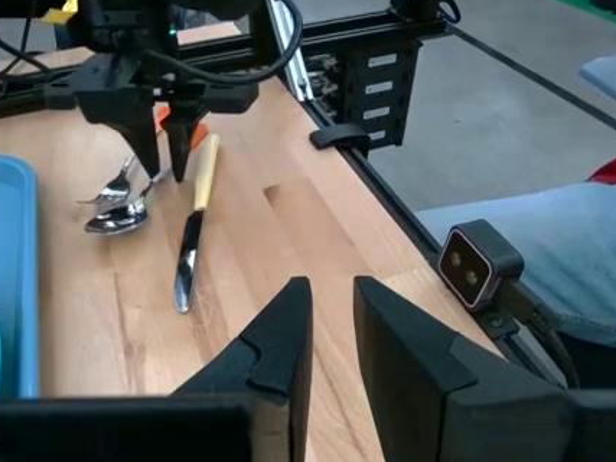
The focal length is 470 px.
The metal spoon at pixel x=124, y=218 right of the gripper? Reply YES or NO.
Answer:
NO
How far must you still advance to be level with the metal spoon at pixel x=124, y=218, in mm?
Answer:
Around 263 millimeters forward.
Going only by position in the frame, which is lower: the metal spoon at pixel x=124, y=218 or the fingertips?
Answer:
The fingertips are lower in the frame.
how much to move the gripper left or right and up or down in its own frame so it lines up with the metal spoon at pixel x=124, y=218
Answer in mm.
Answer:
Go 143 millimeters left and 83 millimeters down.
